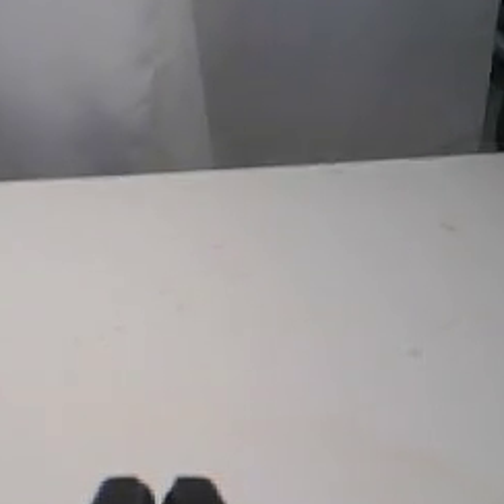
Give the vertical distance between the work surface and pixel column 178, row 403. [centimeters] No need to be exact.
Relative to the work surface, the height of pixel column 178, row 403 is 0 cm.
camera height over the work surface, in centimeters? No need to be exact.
The camera is 27 cm above the work surface.
